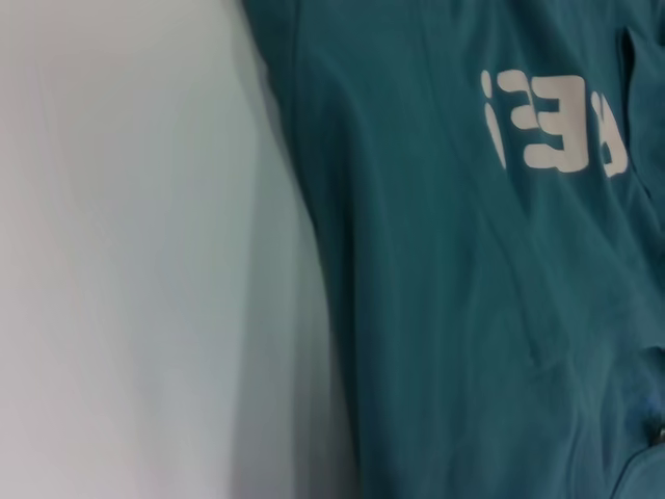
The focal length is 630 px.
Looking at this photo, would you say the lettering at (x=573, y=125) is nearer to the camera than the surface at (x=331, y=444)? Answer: no
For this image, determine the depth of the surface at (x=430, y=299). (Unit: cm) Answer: The surface at (x=430, y=299) sits about 23.4 cm away.
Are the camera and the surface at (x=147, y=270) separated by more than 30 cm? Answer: no
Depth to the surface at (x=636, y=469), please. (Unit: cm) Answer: 33.1 cm.
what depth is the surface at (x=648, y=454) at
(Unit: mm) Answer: I'd estimate 341 mm.
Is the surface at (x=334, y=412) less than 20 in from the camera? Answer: yes
